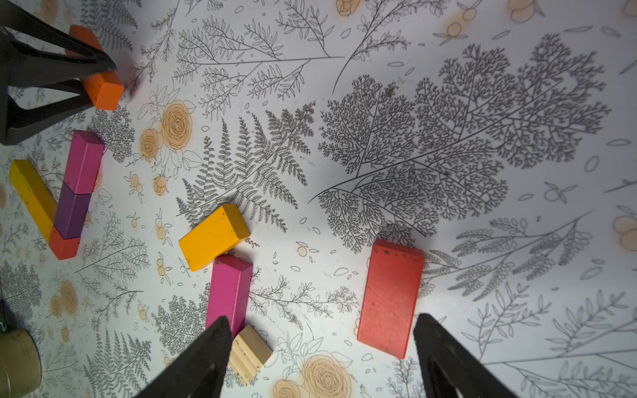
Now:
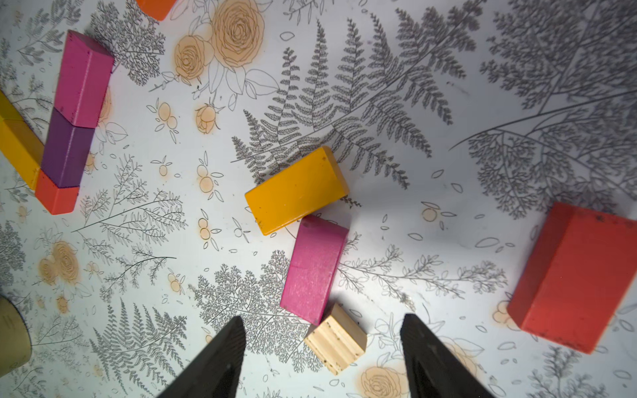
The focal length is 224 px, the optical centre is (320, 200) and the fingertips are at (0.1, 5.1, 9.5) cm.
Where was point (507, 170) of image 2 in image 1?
[344, 216]
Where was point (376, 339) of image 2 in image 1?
[279, 355]
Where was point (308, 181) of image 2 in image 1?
[216, 230]
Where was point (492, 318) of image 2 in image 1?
[354, 334]
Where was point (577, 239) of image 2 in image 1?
[377, 268]
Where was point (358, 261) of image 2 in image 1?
[261, 289]
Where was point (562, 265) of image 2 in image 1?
[372, 288]
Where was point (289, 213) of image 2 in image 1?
[206, 254]
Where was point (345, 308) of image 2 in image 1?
[256, 329]
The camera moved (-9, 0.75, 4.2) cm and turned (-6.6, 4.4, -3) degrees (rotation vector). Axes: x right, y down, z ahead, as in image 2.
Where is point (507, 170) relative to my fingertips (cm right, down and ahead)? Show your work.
In image 1: (344, 216)
Lens distortion: small
With the camera's turn undone = (344, 216) rotated by (6.6, -4.4, 3) degrees = (326, 191)
Parallax in x = 326 - 507 = -181 px
Pixels from centre = 326 - 320 = 6 px
Depth = (focal length * move right - pixels from centre * move ahead) / parallax = (224 * (-9) - 6 * 4.2) / (-181) = (-2016 - 25.2) / (-181) = -2041.2 / (-181) = 11.3 cm
Right of the camera = (x - centre x) * depth / focal length = (507 - 320) * 11.3 / 224 = 9.4 cm
Down from the camera = (y - centre y) * depth / focal length = (170 - 200) * 11.3 / 224 = -1.5 cm
Offset = (right, down, depth) - fingertips = (9.4, -1.5, 11.3) - (0.1, 5.1, 9.5) = (9.3, -6.6, 1.8) cm
If I closed now, would that point be between the fingertips? no
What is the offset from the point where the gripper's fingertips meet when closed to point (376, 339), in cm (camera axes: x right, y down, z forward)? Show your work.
In image 1: (279, 355)
Lens distortion: small
With the camera's turn undone = (279, 355) rotated by (6.6, -4.4, 3) degrees = (257, 319)
Parallax in x = 257 - 376 = -119 px
Pixels from centre = 257 - 320 = -63 px
Depth = (focal length * move right - pixels from centre * move ahead) / parallax = (224 * (-9) - (-63) * 4.2) / (-119) = (-2016 - (-264.6)) / (-119) = -1751.4 / (-119) = 14.7 cm
Right of the camera ~ 3.6 cm
Down from the camera ~ 8.5 cm
Offset = (right, down, depth) - fingertips = (3.6, 8.5, 14.7) - (0.1, 5.1, 9.5) = (3.5, 3.4, 5.2) cm
If I closed now, would that point be between the fingertips? no
